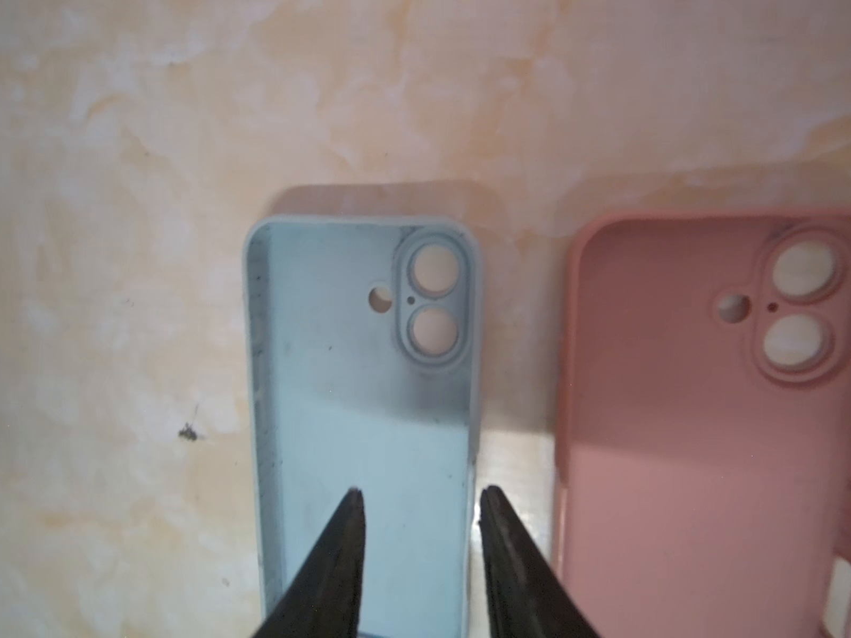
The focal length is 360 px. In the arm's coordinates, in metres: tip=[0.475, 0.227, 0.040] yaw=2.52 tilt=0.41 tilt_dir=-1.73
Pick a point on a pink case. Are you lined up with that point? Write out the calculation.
Pink case: at (727, 413)
Spot straight below the gripper: (437, 469)
Offset right in the picture ≈ 0.079 m
Offset up in the picture ≈ 0.025 m
Picture right, in the arm's axes = (cos(yaw), sin(yaw)) = (cos(2.52), sin(2.52)) = (-0.813, 0.582)
Picture up, in the arm's axes = (-sin(yaw), cos(yaw)) = (-0.582, -0.813)
Move = offset right · picture right + offset up · picture up = 0.079 · (-0.813, 0.582) + 0.025 · (-0.582, -0.813) = (-0.079, 0.026) m
Target = tip + move = (0.475, 0.227) + (-0.079, 0.026) = (0.396, 0.253) m
Distance to move = √((-0.079)² + 0.026²) = 0.083 m
Lined up (within 0.02 m)? 0.083 ≥ 0.02, so no
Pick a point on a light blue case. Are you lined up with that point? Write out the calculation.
Light blue case: at (368, 413)
Spot straight below the gripper: (437, 469)
Offset right in the picture ≈ -0.022 m
Offset up in the picture ≈ 0.016 m
Picture right, in the arm's axes = (cos(yaw), sin(yaw)) = (cos(2.52), sin(2.52)) = (-0.813, 0.582)
Picture up, in the arm's axes = (-sin(yaw), cos(yaw)) = (-0.582, -0.813)
Move = offset right · picture right + offset up · picture up = -0.022 · (-0.813, 0.582) + 0.016 · (-0.582, -0.813) = (0.009, -0.026) m
Target = tip + move = (0.475, 0.227) + (0.009, -0.026) = (0.484, 0.201) m
Distance to move = √(0.009² + (-0.026)²) = 0.028 m
Lined up (within 0.02 m)? 0.028 ≥ 0.02, so no
